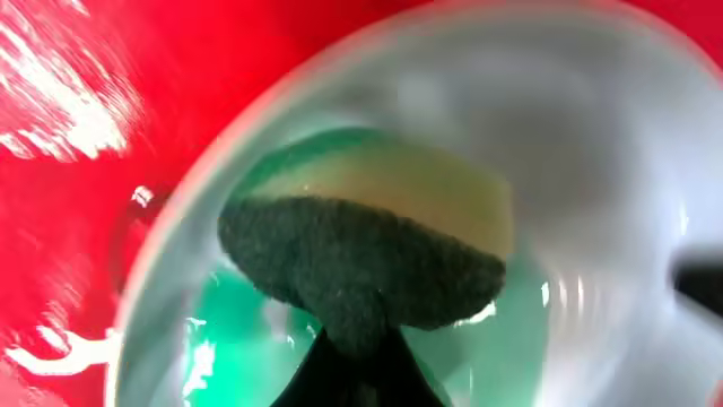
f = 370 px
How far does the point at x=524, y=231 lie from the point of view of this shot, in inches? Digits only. 4.4
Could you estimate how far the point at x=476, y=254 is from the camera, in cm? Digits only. 10.7
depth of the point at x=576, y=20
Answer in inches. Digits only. 3.8
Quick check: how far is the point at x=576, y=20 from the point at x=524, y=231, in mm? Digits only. 60
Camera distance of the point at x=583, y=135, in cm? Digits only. 10.5
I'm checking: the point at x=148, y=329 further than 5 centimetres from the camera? Yes
